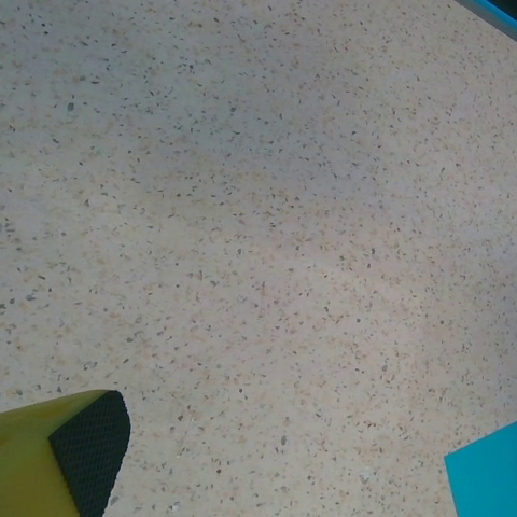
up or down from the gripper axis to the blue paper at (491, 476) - down
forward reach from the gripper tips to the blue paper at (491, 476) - 0.142 metres
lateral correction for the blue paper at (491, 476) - right
